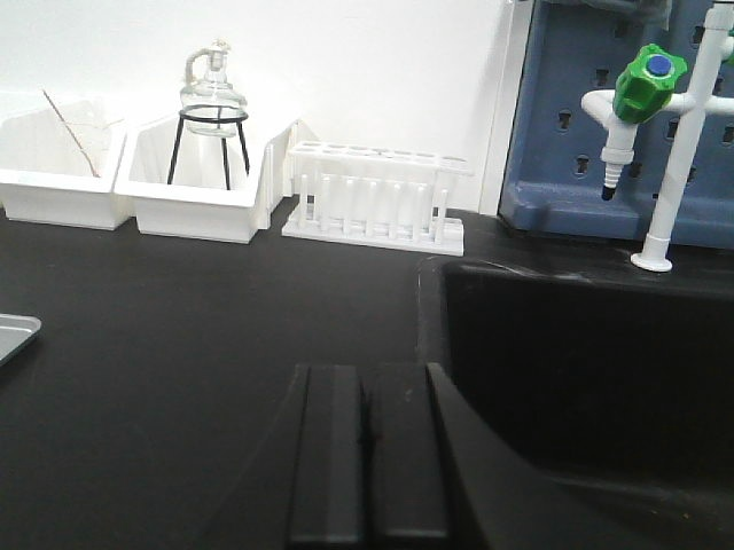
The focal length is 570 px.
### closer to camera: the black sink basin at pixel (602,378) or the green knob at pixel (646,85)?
The closer one is the green knob.

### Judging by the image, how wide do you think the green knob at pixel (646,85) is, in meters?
0.039 meters wide.

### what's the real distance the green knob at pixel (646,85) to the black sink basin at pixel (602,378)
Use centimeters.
Around 37.4 centimeters.

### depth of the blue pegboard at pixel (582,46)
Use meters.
About 0.716 meters.

